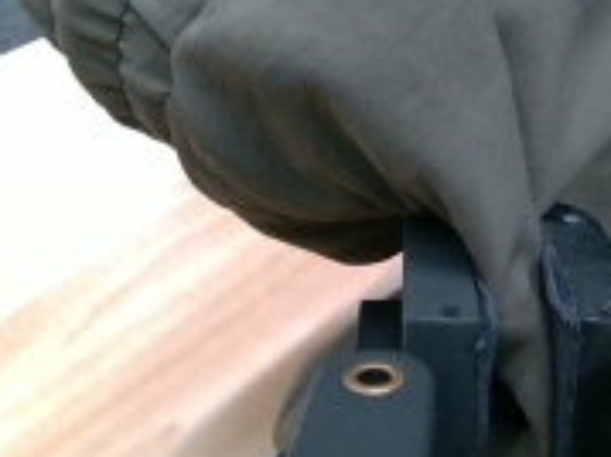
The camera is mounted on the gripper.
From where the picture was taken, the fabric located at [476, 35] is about 9.4 centimeters away.
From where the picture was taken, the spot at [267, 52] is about 9.5 centimeters away.
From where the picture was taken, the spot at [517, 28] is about 10.5 centimeters away.
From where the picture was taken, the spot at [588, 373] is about 7.6 centimeters away.
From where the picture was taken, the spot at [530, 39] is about 10.5 centimeters away.
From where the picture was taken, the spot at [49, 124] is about 31.5 centimeters away.
